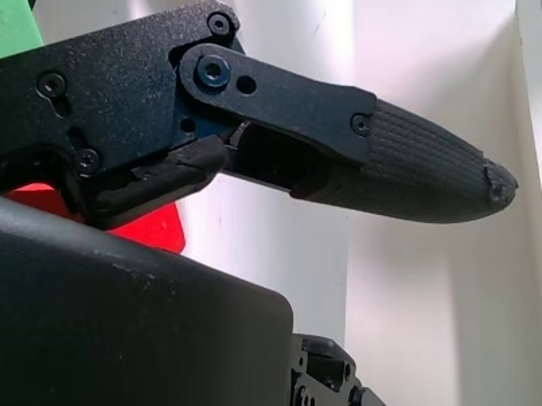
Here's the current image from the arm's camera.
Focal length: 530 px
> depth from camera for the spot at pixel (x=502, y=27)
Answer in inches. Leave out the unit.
29.3
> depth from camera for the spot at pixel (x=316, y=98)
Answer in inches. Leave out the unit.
3.6
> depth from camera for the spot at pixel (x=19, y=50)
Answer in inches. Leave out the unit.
5.0
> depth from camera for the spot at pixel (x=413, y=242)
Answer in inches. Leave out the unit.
26.9
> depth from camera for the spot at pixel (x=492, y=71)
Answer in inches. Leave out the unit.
28.8
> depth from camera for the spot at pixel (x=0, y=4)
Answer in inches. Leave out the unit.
4.8
